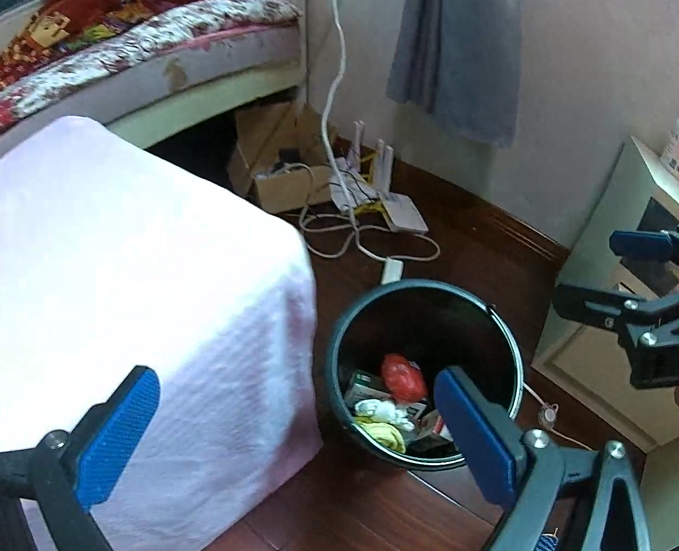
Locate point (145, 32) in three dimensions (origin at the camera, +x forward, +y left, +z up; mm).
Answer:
(483, 400, 540)

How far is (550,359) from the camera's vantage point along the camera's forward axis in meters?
0.559

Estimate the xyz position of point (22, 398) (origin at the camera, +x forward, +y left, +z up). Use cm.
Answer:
(10.2, 16.0, -6.6)

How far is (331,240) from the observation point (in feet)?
2.673

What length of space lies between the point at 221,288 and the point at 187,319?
0.079 ft

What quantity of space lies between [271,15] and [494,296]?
3.002 feet

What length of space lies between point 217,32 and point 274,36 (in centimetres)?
17.4

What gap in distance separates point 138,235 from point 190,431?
0.135 metres

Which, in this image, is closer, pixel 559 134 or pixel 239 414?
pixel 239 414

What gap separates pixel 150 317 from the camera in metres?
0.145

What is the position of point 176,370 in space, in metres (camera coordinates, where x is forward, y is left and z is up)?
(0.149, 0.082, -0.049)

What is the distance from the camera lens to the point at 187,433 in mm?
186

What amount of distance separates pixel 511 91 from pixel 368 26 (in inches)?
18.02

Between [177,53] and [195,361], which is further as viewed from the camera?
[177,53]

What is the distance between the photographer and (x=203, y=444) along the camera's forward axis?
0.211 m

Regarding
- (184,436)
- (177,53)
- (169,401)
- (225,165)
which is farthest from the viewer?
(225,165)

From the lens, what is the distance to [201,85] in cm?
64.5

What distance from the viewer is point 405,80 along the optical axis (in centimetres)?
61.8

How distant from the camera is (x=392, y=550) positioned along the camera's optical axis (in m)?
0.386

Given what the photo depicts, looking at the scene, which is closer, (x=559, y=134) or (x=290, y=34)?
(x=559, y=134)

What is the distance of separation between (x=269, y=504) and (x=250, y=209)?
18.33 inches

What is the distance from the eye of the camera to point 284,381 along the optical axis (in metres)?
0.270

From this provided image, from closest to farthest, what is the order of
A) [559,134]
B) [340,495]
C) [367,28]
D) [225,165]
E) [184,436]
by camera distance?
[184,436] → [340,495] → [559,134] → [367,28] → [225,165]
